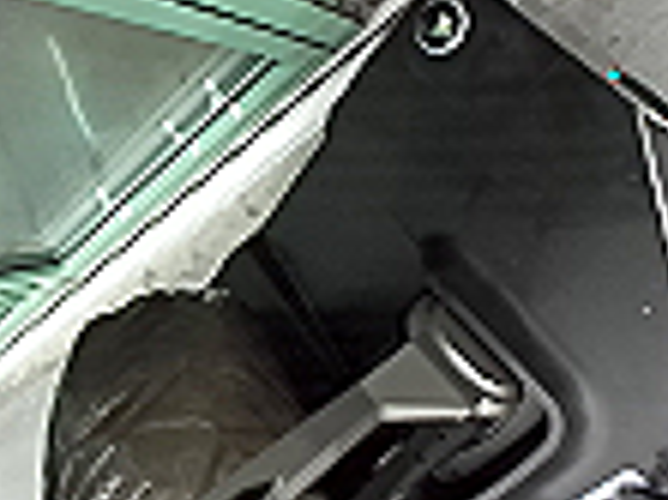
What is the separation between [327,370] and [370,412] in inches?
9.41

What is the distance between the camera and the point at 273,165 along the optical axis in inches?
40.45

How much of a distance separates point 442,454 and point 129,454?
25.6 cm

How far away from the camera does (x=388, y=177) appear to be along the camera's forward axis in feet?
1.86

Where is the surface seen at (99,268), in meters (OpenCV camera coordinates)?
(-0.545, 0.042, 1.318)

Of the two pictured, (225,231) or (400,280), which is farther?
(225,231)

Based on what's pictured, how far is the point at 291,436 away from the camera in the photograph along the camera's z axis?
1.181 feet

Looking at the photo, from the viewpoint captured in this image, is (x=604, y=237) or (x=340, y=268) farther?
(x=340, y=268)

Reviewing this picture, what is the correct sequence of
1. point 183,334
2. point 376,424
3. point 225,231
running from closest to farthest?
1. point 376,424
2. point 183,334
3. point 225,231

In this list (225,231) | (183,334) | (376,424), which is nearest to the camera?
(376,424)

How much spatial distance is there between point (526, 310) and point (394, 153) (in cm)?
21.4

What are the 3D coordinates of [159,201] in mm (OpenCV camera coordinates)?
(-354, -99, 1143)

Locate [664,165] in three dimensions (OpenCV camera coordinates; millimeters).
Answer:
(268, -68, 419)

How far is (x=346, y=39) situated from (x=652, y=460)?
69.8 centimetres

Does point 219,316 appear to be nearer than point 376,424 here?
No

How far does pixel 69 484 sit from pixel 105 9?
46.2 centimetres

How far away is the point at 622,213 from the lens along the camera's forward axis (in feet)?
1.38

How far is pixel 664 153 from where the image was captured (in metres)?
0.42

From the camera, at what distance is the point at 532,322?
1.470 feet

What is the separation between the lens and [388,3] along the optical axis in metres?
0.81

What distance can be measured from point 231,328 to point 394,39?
341 mm

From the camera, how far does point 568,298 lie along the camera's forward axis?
1.438 feet

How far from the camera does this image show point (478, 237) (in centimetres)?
48.9
